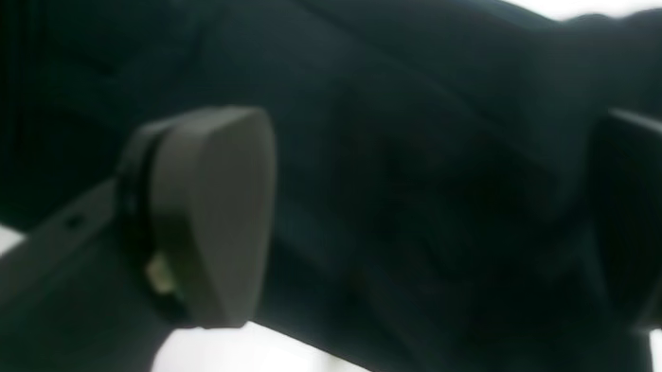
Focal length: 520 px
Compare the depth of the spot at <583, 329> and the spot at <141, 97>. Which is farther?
spot at <141, 97>

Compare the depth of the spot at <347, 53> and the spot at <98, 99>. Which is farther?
spot at <98, 99>

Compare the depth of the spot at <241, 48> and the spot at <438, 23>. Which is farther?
spot at <241, 48>

